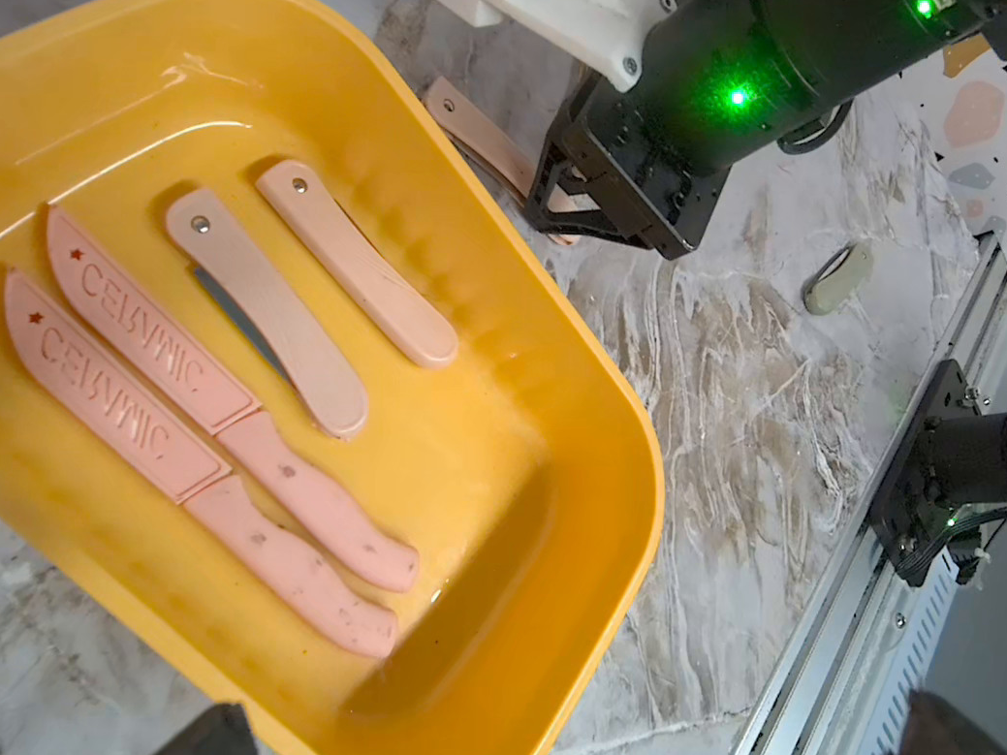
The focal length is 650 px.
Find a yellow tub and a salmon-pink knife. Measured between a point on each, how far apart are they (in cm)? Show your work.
Yellow tub: at (202, 78), depth ~ 22.5 cm
Salmon-pink knife: at (105, 296), depth ~ 21.3 cm
Offset in the image plane ~ 7.6 cm
Depth offset = 22.5 - 21.3 = 1.2 cm
Total distance = sqrt(offset in the image plane**2 + depth offset**2) = sqrt(7.6**2 + 1.2**2) = 7.7 cm
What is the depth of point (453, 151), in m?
0.23
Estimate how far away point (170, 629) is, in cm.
16.3
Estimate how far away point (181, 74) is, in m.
0.22
